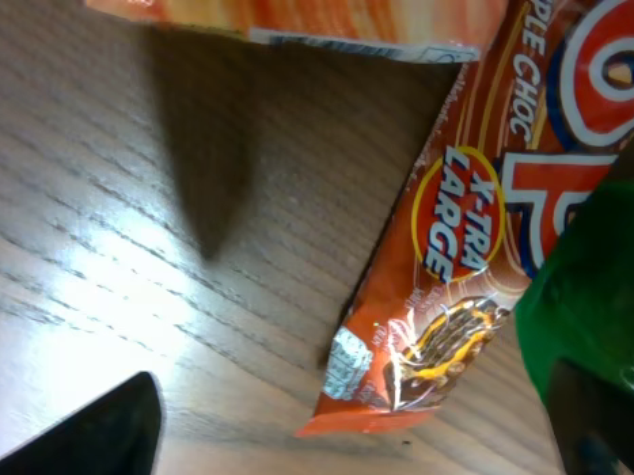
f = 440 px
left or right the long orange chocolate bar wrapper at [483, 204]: right
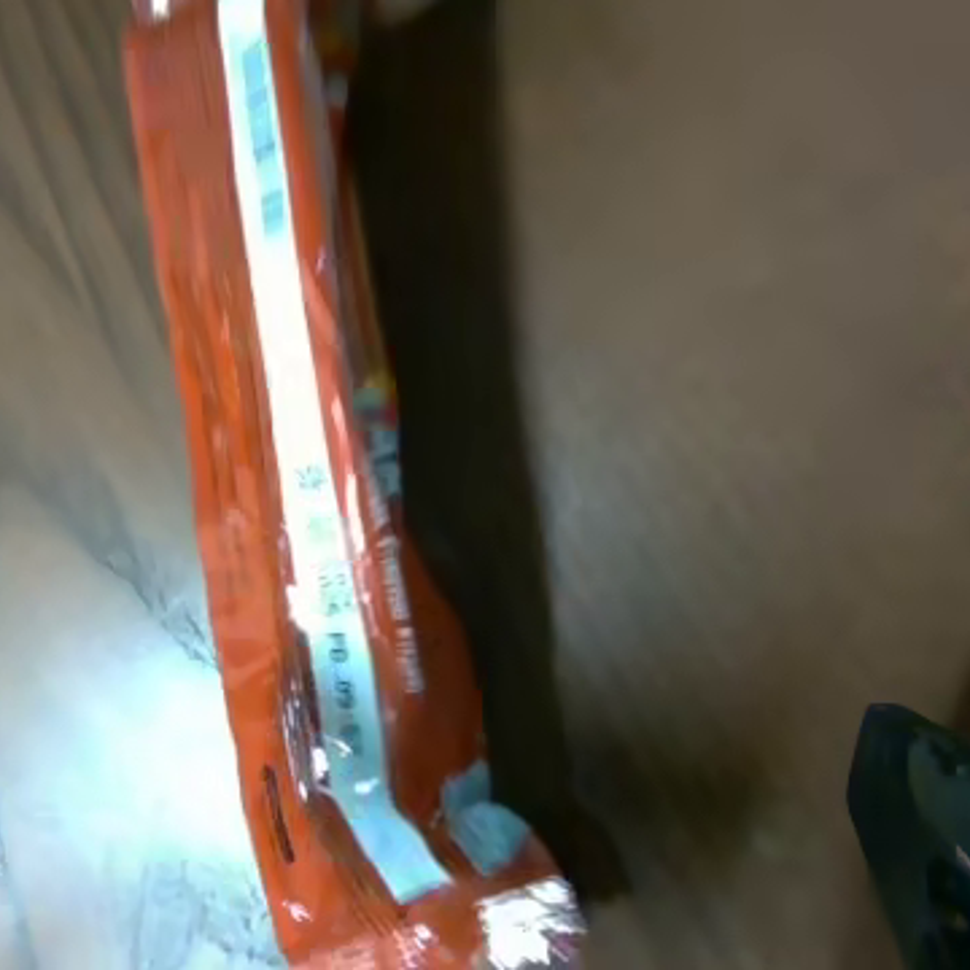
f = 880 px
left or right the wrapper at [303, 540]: left
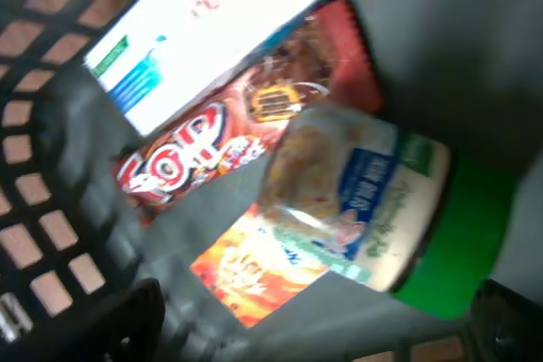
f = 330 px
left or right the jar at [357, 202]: right
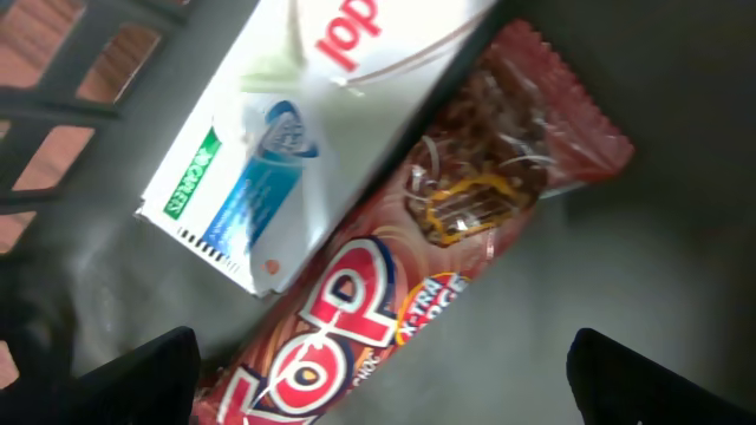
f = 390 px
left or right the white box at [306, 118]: left
